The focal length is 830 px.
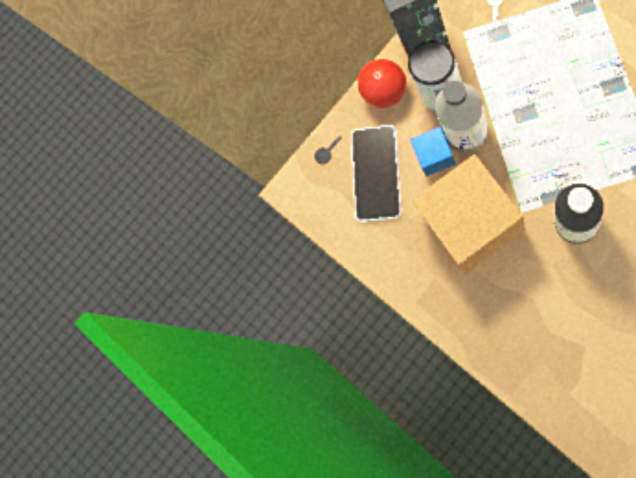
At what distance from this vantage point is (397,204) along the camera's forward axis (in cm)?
120.8

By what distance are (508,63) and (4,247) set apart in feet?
5.586

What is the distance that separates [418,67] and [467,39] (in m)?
0.162

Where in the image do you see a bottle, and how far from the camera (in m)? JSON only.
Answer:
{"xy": [578, 212], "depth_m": 1.008}

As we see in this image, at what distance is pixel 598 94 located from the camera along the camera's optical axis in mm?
1162

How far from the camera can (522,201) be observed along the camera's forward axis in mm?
1167

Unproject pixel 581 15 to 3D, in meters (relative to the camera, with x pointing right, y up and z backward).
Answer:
(0.400, 0.338, -1.188)

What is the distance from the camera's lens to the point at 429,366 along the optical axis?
81.65 inches

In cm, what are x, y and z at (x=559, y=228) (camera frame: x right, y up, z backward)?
(33.0, 1.4, -109.7)

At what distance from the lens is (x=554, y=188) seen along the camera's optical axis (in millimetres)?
1157

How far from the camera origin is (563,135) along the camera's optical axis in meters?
1.166

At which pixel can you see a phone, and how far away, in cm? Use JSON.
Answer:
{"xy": [375, 173], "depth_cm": 122.5}

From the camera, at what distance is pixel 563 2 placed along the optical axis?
3.934ft

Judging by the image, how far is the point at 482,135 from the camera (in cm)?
116.1

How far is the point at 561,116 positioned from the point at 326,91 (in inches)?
36.23
